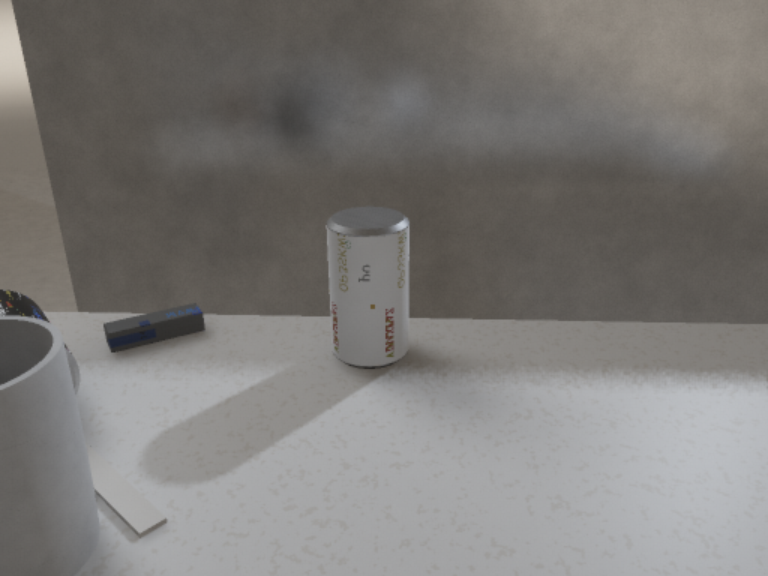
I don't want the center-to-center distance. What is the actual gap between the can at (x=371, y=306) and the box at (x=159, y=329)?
13 cm.
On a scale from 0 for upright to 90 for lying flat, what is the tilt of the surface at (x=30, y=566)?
2 degrees.
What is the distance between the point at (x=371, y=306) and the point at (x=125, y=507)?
23 cm.
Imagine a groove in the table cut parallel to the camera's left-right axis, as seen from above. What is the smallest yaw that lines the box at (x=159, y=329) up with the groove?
30 degrees.
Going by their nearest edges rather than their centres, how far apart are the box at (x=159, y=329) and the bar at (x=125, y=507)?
12 cm.
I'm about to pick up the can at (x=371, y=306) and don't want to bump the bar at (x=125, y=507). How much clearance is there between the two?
20 cm.
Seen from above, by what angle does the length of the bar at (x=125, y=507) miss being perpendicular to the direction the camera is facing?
43 degrees.
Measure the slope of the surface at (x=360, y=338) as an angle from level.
90 degrees.
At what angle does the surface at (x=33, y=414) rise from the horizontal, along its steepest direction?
90 degrees.
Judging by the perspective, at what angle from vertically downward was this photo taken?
66 degrees.
